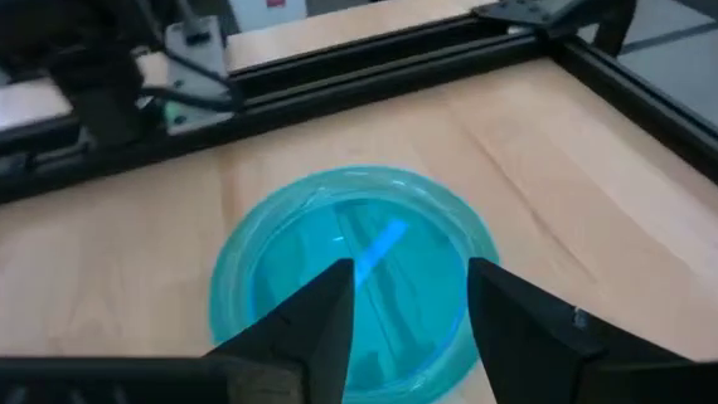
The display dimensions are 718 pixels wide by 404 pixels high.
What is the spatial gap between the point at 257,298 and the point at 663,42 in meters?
2.390

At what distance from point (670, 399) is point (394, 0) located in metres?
0.493

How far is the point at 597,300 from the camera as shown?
0.208 meters

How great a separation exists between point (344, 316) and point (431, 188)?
0.178 m

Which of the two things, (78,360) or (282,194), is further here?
(282,194)

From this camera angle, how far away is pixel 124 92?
10.97 inches

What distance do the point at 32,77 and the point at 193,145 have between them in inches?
4.01

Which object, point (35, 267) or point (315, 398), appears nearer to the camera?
point (315, 398)

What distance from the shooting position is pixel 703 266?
21.5cm

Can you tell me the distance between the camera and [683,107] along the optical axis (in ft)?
0.914

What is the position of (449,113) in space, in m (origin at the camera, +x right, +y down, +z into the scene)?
(0.072, -0.070, 0.323)

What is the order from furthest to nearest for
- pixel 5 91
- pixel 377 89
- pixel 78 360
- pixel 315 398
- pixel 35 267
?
pixel 5 91
pixel 377 89
pixel 35 267
pixel 315 398
pixel 78 360

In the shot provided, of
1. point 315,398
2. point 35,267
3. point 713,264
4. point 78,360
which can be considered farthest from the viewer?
point 35,267

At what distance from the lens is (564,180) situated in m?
0.265

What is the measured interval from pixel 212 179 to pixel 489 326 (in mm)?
252

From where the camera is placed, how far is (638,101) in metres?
0.293

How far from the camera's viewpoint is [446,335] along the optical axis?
0.661ft

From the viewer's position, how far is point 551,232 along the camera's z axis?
23.9 centimetres

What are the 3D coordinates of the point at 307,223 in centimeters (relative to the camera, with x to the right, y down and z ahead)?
(-3.1, 1.3, 25.1)

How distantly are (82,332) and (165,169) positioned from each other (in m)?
0.129

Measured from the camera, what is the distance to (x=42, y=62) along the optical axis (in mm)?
247

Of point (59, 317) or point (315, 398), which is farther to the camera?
point (59, 317)

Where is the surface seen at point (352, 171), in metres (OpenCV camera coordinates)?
(-0.004, -0.020, 0.271)
